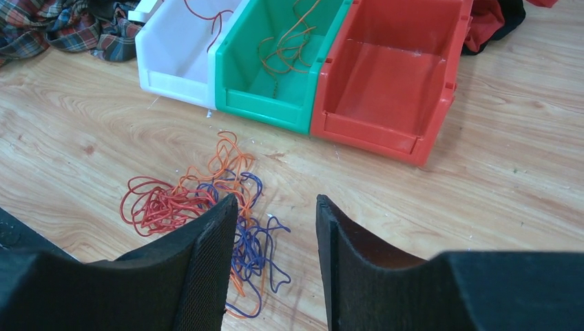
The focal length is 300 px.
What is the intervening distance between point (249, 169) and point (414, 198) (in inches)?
7.14

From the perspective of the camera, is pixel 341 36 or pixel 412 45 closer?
pixel 341 36

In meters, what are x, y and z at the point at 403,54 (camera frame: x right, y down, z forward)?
(0.147, -0.140, 0.378)

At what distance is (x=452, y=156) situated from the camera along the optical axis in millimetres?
312

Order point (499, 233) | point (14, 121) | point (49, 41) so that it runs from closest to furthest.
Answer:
point (499, 233), point (14, 121), point (49, 41)

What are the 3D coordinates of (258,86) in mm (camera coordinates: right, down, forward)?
(-41, -102, 393)

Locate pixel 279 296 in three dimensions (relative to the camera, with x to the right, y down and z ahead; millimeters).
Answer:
(-10, 126, 281)

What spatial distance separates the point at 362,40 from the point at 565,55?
9.13 inches

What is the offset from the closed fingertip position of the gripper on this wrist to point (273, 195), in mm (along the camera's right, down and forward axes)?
(-11, 15, 178)

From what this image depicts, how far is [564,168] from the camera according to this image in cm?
28.8

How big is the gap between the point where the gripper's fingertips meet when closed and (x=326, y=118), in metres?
0.17

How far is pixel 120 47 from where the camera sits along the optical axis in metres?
0.45

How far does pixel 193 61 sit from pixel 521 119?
1.396ft

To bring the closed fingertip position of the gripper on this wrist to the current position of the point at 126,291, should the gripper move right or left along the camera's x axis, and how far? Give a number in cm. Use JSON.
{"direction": "left", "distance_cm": 2.2}

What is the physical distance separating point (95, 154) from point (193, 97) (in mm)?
161

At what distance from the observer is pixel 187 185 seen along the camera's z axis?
13.84 inches

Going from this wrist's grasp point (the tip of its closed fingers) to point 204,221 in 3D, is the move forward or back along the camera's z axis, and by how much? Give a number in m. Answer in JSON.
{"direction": "back", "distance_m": 0.043}

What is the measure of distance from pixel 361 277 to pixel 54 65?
62.5cm

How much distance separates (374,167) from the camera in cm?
32.2

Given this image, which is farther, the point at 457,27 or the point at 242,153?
the point at 242,153

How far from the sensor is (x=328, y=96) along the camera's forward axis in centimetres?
30.3

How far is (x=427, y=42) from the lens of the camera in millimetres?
357

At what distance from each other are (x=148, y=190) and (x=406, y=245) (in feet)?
0.97

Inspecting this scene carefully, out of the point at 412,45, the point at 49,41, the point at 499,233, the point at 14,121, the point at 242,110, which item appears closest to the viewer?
the point at 499,233

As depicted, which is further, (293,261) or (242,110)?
(242,110)

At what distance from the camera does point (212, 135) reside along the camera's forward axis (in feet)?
1.24

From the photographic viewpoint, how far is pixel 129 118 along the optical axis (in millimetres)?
414
